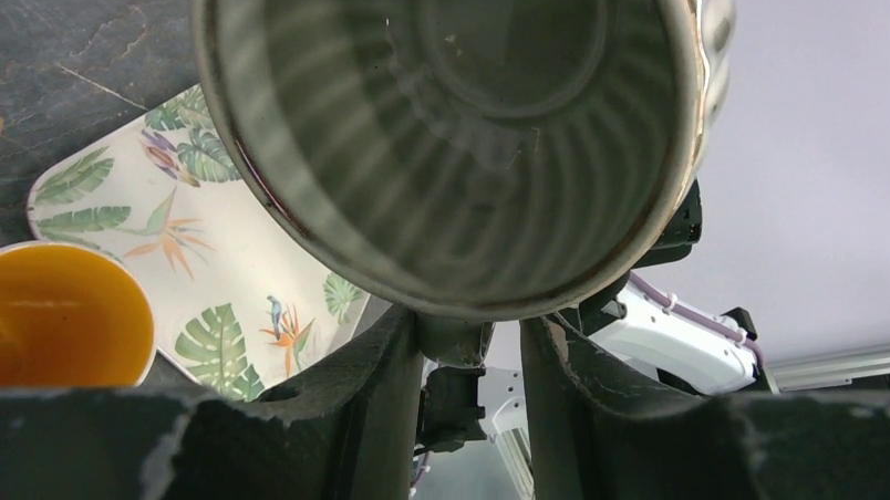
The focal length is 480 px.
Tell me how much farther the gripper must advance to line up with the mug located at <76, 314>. about 0.052 meters
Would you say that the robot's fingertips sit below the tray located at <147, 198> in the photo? yes
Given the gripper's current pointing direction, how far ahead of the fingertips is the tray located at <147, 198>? about 0.193 meters
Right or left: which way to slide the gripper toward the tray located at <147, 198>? left
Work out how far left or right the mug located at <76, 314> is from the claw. 0.216 meters to the left
